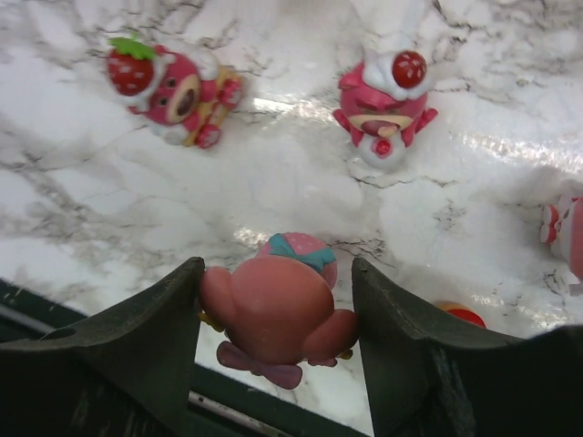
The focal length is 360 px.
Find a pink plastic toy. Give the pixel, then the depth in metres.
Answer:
(276,305), 0.115 metres

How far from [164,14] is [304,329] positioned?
0.683 feet

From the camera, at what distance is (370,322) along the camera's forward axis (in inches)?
4.53

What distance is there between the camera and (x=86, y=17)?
0.231m

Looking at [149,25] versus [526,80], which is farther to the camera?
[149,25]

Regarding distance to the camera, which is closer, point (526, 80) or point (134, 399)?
point (134, 399)

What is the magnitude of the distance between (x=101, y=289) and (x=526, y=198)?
0.274 m

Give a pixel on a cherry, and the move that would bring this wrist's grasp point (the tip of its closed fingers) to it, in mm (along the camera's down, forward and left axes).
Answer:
[409,68], offset (-74, -21, -48)

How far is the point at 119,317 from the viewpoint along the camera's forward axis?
88 millimetres

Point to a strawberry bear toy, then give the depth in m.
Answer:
(173, 86), 0.169 m

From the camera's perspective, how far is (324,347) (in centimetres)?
11.7

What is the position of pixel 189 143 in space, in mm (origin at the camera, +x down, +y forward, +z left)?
(-43, 200, 59)

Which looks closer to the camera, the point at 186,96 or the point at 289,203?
the point at 186,96

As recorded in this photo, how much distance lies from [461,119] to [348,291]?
11.1 cm

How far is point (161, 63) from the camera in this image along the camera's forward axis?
160 millimetres

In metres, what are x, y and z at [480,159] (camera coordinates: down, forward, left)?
(-0.031, 0.183, -0.096)

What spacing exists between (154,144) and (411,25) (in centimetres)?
16.6

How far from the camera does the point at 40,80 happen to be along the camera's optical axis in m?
0.247

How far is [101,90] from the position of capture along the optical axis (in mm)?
235

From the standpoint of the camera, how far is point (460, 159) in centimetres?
18.5
